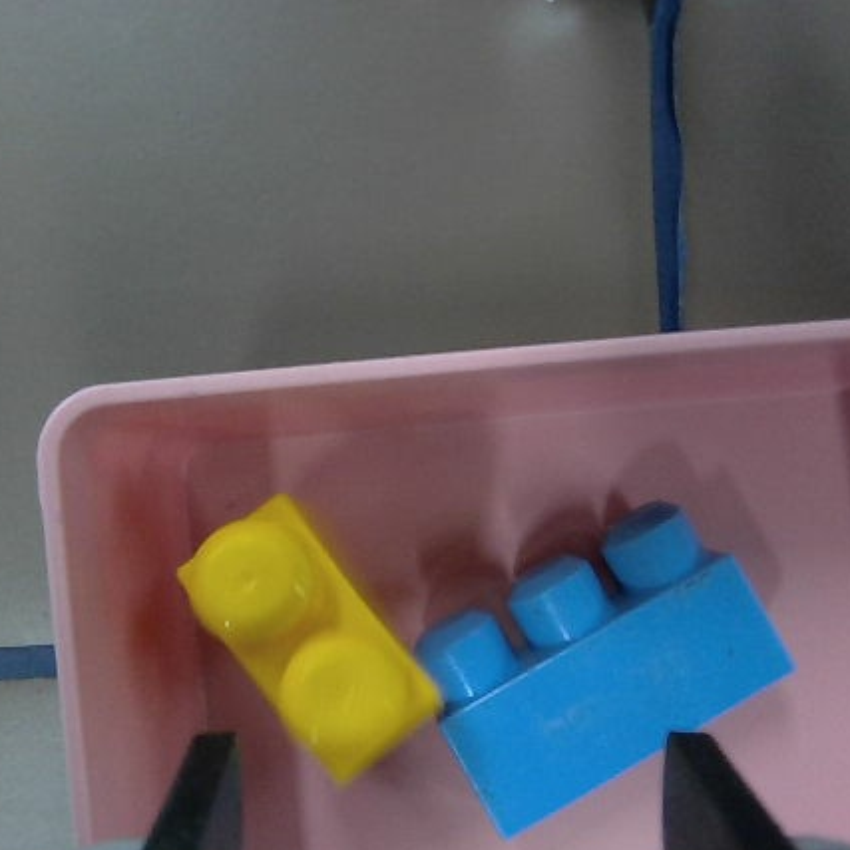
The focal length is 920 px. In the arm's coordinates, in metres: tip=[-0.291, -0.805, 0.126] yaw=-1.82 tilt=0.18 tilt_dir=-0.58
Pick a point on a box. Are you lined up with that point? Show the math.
Box: pixel (843, 454)
Spot straight below the gripper: (424, 674)
Offset right in the image ≈ 0.140 m
Offset up in the image ≈ 0.055 m
Image right, in the arm's axes = (cos(yaw), sin(yaw)) = (cos(-1.82), sin(-1.82)) = (-0.247, -0.969)
Image up, in the arm's axes = (-sin(yaw), cos(yaw)) = (0.969, -0.247)
Move = offset right × image right + offset up × image up = 0.140 × (-0.247, -0.969) + 0.055 × (0.969, -0.247) = (0.019, -0.149) m
New position = tip + move = (-0.291, -0.805) + (0.019, -0.149) = (-0.272, -0.954) m
Length of the move = √(0.019² + (-0.149)²) = 0.150 m
Lined up (within 0.02 m)? 0.150 ≥ 0.02, so no
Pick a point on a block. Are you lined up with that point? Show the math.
Block: pixel (637, 659)
Spot straight below the gripper: (424, 674)
Offset right in the image ≈ 0.061 m
Offset up in the image ≈ -0.001 m
Image right, in the arm's axes = (cos(yaw), sin(yaw)) = (cos(-1.82), sin(-1.82)) = (-0.247, -0.969)
Image up, in the arm's axes = (-sin(yaw), cos(yaw)) = (0.969, -0.247)
Move = offset right × image right + offset up × image up = 0.061 × (-0.247, -0.969) + (-0.001) × (0.969, -0.247) = (-0.016, -0.059) m
New position = tip + move = (-0.291, -0.805) + (-0.016, -0.059) = (-0.307, -0.864) m
Length of the move = √((-0.016)² + (-0.059)²) = 0.061 m
Lined up (within 0.02 m)? 0.061 ≥ 0.02, so no
